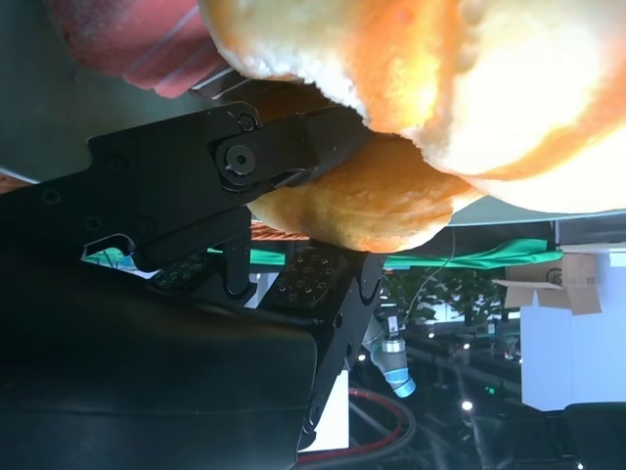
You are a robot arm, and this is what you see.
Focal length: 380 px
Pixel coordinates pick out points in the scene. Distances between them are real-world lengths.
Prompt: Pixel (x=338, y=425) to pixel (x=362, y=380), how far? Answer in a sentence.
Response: Pixel (x=338, y=425) and pixel (x=362, y=380) sit about 3.86 m from each other.

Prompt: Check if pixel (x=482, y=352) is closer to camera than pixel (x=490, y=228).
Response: No

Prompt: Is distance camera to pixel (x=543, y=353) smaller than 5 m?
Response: Yes

